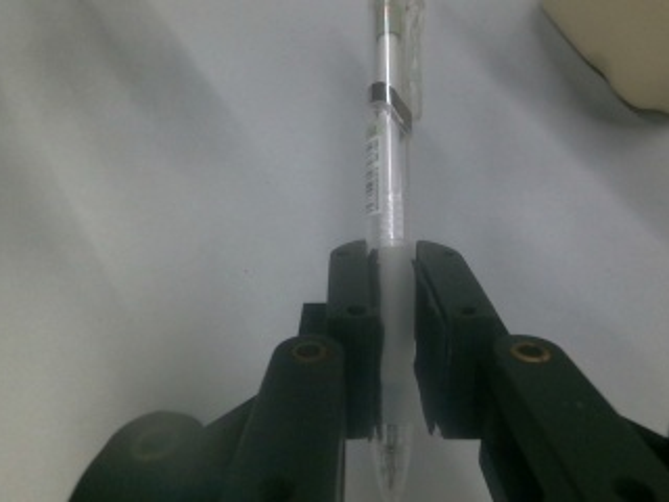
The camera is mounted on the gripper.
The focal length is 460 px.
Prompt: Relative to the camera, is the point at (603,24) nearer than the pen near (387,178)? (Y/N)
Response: N.

